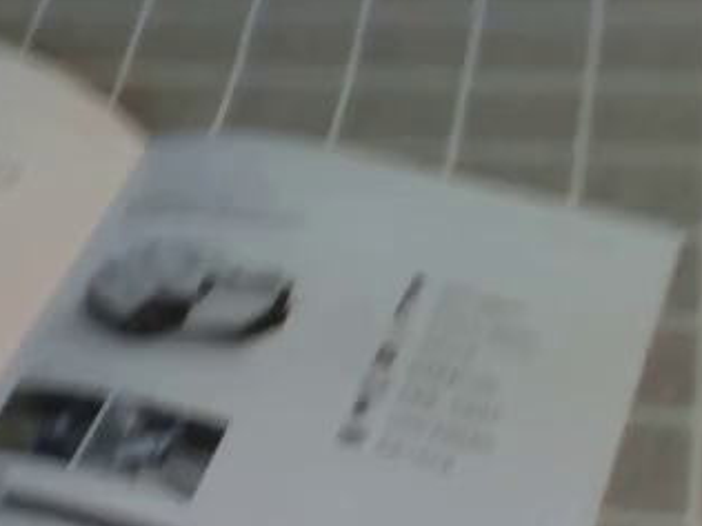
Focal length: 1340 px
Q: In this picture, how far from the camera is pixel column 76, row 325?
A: It's roughly 18.6 inches from the lens.
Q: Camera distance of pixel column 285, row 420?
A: I'd say 17.0 inches.
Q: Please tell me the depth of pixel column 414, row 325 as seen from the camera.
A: 17.7 inches from the camera.
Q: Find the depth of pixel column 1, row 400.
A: The depth is 18.1 inches.
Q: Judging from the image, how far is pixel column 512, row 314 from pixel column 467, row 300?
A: approx 0.6 inches
